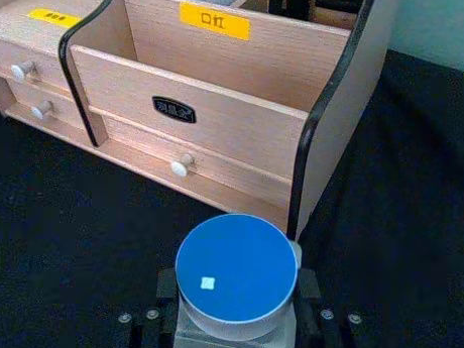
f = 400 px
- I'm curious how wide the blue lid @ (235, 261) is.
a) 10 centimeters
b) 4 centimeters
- b) 4 centimeters
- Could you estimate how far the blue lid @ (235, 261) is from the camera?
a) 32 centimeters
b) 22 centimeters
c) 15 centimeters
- c) 15 centimeters
